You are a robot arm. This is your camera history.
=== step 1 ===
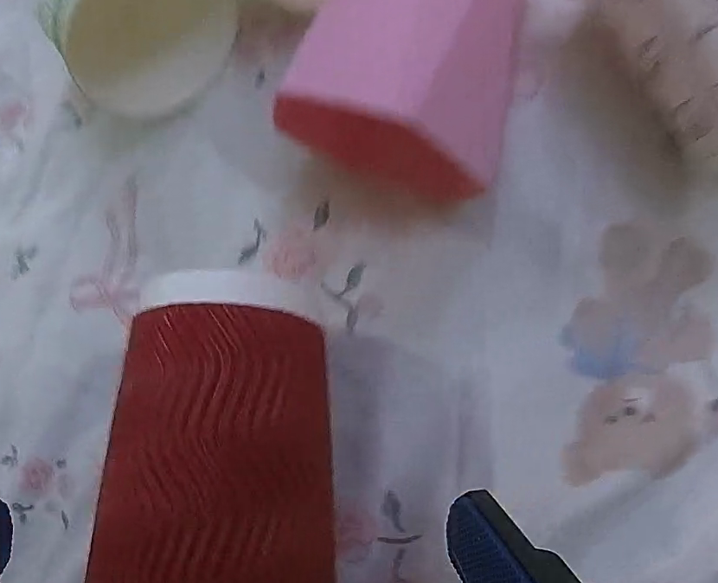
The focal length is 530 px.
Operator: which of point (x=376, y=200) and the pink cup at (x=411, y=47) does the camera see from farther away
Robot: point (x=376, y=200)
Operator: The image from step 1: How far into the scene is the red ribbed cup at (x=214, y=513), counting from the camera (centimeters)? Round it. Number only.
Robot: 12
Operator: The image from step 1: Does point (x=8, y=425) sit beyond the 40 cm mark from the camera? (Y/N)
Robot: N
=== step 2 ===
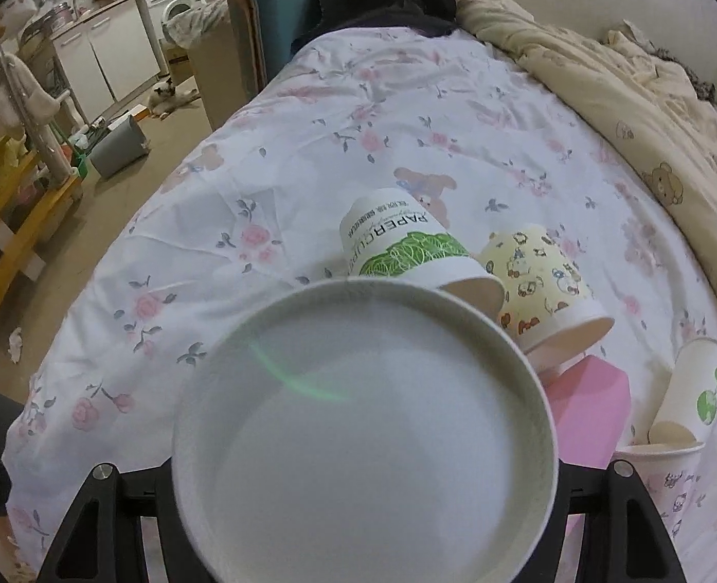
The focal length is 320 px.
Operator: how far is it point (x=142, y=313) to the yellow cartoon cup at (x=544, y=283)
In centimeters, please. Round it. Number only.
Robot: 24
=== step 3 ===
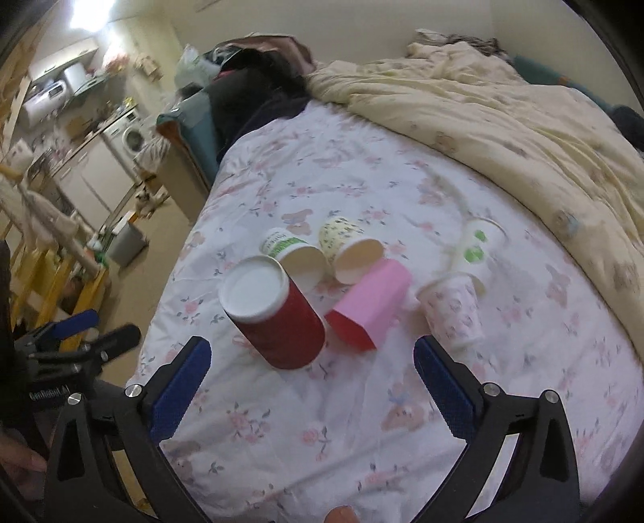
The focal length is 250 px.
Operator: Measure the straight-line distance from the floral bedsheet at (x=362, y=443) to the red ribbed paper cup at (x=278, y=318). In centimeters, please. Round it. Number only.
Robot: 15
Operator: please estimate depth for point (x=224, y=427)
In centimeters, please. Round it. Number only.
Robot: 23
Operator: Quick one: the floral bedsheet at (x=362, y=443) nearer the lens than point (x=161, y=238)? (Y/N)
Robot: Y
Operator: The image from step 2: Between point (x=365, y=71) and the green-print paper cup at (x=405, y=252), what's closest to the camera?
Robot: green-print paper cup at (x=405, y=252)
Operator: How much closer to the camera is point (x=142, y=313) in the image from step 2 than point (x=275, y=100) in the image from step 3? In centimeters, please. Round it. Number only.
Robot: 69
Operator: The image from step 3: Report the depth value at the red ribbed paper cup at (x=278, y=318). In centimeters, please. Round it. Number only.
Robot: 19
